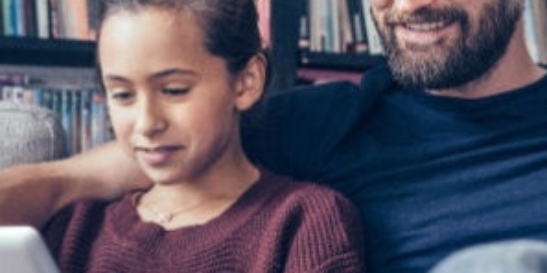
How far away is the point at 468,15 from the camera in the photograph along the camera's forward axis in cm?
169

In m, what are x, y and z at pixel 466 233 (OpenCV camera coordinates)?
(0.20, 0.10, 1.54)

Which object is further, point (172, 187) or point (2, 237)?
point (172, 187)

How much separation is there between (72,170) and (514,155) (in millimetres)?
485

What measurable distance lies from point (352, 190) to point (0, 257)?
0.52 metres

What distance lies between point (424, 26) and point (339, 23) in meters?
1.03

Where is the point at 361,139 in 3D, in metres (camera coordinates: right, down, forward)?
(0.10, 0.00, 1.68)

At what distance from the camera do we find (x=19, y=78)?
265cm

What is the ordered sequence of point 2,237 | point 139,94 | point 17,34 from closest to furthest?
point 2,237 → point 139,94 → point 17,34

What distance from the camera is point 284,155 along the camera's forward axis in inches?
66.9

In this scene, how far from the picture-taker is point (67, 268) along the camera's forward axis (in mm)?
1603

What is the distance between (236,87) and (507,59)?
317 millimetres

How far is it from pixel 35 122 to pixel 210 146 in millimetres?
262

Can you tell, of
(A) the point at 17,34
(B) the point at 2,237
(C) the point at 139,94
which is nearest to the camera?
(B) the point at 2,237

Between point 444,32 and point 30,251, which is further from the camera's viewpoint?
point 444,32

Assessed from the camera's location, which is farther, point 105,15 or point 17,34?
point 17,34

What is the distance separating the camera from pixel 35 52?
8.67ft

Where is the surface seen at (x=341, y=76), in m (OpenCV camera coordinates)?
(0.12, -0.11, 2.74)

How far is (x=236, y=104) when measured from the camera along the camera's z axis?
1.64 metres

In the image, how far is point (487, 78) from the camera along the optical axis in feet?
5.59

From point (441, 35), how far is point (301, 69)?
1021 millimetres

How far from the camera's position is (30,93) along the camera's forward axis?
263cm

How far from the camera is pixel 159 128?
155 cm
